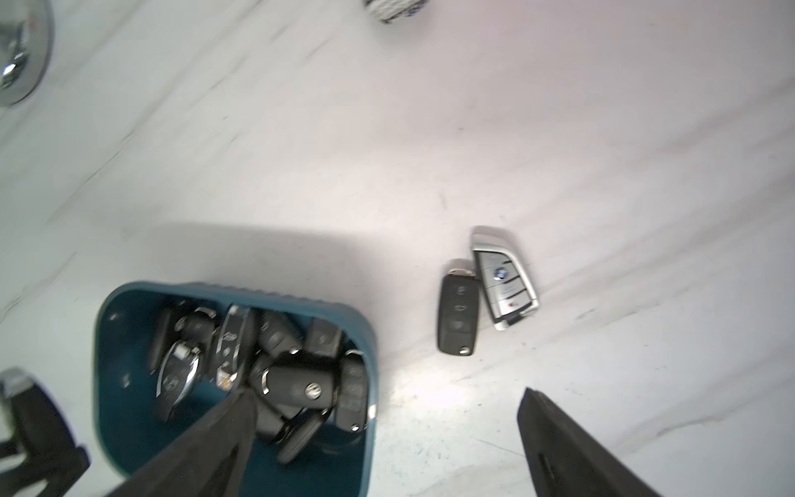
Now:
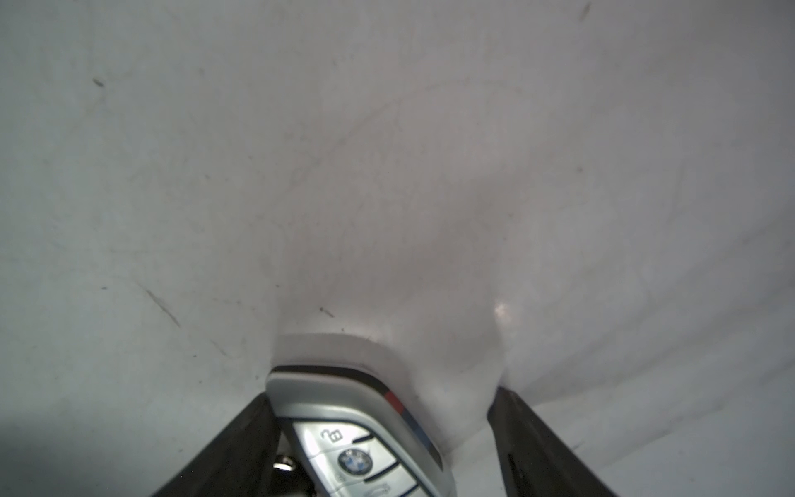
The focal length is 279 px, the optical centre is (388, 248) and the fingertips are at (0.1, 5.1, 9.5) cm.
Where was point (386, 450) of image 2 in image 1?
[514, 269]
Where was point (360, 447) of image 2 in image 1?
[504, 266]
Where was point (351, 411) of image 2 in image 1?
[503, 249]
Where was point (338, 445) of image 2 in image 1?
[496, 264]
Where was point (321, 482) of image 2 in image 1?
[482, 281]
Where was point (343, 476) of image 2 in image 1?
[495, 279]
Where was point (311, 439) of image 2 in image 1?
[485, 260]
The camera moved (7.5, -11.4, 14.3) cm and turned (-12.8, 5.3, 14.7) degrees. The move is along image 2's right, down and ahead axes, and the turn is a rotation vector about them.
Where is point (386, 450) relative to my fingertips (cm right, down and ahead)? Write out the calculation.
Same point in image 1: (514, 269)
Lens distortion: small
Corrected for the turn = (514, 269) rotated by (12.8, -5.3, -14.7) degrees = (480, 178)
Shift in y = 178 - 450 = -272 px
Pixels from centre = 178 - 248 = -70 px
Depth = (focal length * move down - pixels from centre * move ahead) / shift = (279 * (-11.4) - (-70) * 14.3) / (-272) = (-3180.6 - (-1001)) / (-272) = -2179.6 / (-272) = 8.0 cm
Right of the camera ~ -0.1 cm
Down from the camera ~ 5.4 cm
Offset = (right, down, depth) - fingertips = (-0.1, 5.4, 8.0) - (0.1, 5.1, 9.5) = (-0.2, 0.3, -1.5) cm
Between the fingers? yes
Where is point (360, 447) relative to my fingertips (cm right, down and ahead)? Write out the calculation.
Same point in image 1: (504, 266)
Lens distortion: small
Corrected for the turn = (504, 266) rotated by (12.8, -5.3, -14.7) degrees = (470, 178)
Shift in y = 178 - 447 = -269 px
Pixels from centre = 178 - 248 = -70 px
Depth = (focal length * move down - pixels from centre * move ahead) / shift = (279 * (-11.4) - (-70) * 14.3) / (-269) = (-3180.6 - (-1001)) / (-269) = -2179.6 / (-269) = 8.1 cm
Right of the camera ~ -0.8 cm
Down from the camera ~ 5.4 cm
Offset = (right, down, depth) - fingertips = (-0.8, 5.4, 8.1) - (0.1, 5.1, 9.5) = (-0.9, 0.3, -1.4) cm
Between the fingers? yes
